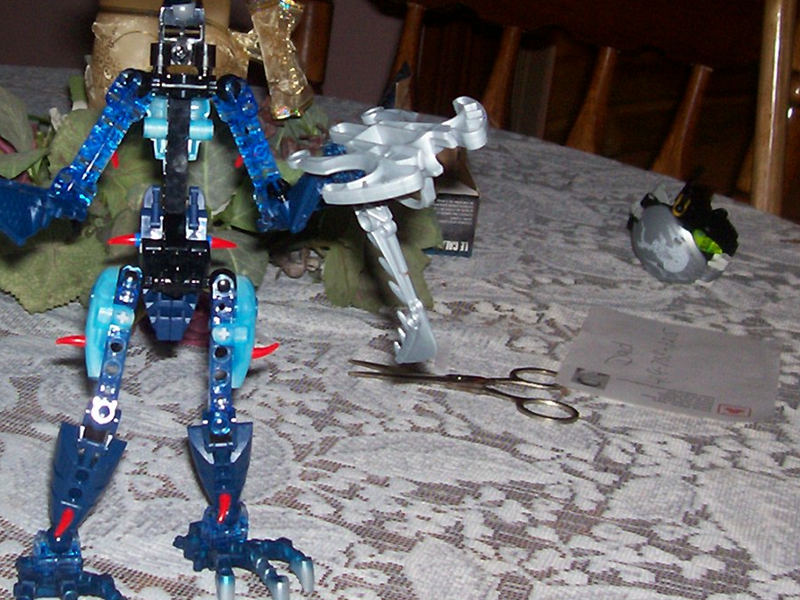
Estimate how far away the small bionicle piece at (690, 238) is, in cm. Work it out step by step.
Edge pixels: (629, 231), (737, 232)
Real size ≈ 6.7 cm
Size in the image = √((737 − 629)² + (232 − 231)²) = 108 px
Focal length ≈ 1800 px
Distance from the camera = focal length × real size ÷ size in the image = 1800 × 6.7 ÷ 108 = 111.7 cm
